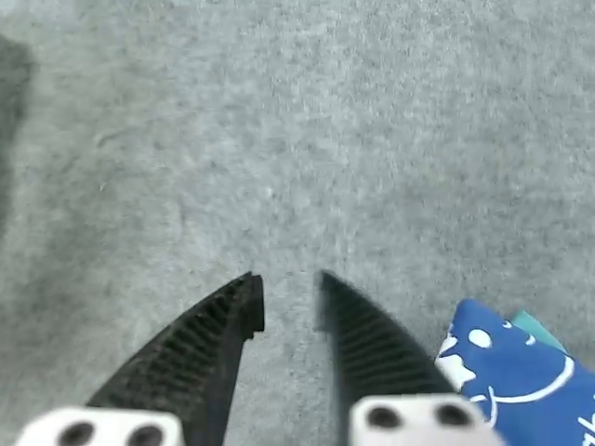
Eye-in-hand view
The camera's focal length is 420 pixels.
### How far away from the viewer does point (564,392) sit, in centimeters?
24.1 centimeters

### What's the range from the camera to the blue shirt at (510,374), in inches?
9.6 inches

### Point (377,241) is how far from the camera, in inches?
10.8 inches

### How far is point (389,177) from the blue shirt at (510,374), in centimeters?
13.6 centimeters

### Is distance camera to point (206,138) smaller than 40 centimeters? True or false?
true

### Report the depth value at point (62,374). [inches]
10.2 inches

